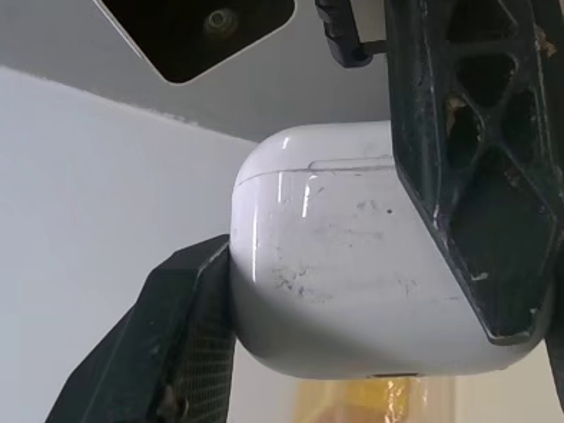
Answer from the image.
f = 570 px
Tell me the distance from the camera to the case at (342, 272). Answer in centimeters. Answer in a sentence. The case at (342, 272) sits about 8.7 cm away.
Has pixel (490, 302) got more than 9.6 cm of space between it and the camera? (yes/no) no
Measure how far the case at (342, 272) and pixel (455, 360) are from each other. Answer in centimeters. Tell me briefly. About 2.3 cm, straight-line.
What's nearer the camera in this picture, pixel (37, 76) or pixel (113, 370)? Answer in a sentence. Pixel (113, 370) is nearer the lens.
How far is pixel (37, 76) to pixel (259, 257)? Answer in centimeters. Answer in a sentence. I'd say 89.4 cm.
What's the distance between pixel (113, 370) and pixel (490, 302)? Answer in centimeters. Answer in a sentence. My estimate is 4.8 cm.
camera to pixel (259, 257) distance pls
Answer in centimeters. Tell me briefly. Maybe 9.0 cm.
